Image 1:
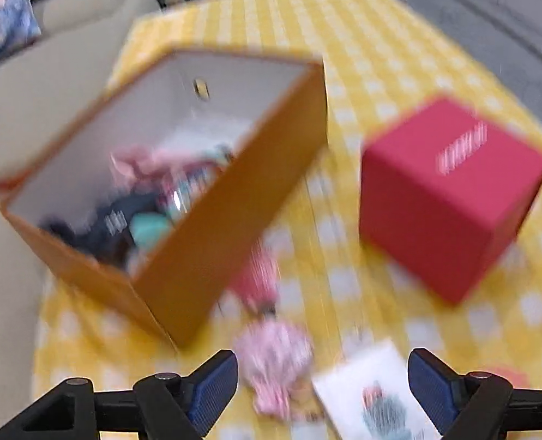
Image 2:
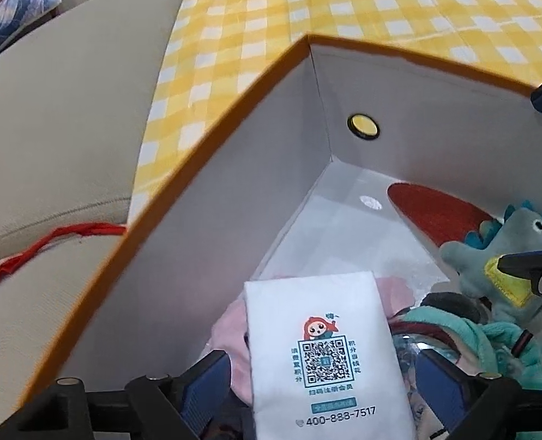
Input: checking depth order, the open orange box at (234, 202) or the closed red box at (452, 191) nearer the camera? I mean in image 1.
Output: The closed red box.
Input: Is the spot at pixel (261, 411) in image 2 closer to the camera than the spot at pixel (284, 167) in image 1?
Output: Yes.
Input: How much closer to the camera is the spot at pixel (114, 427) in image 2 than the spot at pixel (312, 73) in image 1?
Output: 288 millimetres.
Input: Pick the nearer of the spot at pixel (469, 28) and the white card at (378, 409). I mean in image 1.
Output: The white card at (378, 409).
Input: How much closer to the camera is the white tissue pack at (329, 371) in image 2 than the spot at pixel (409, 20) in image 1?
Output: 519 millimetres.
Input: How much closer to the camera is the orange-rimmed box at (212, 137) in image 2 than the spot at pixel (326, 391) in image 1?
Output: 79 millimetres.
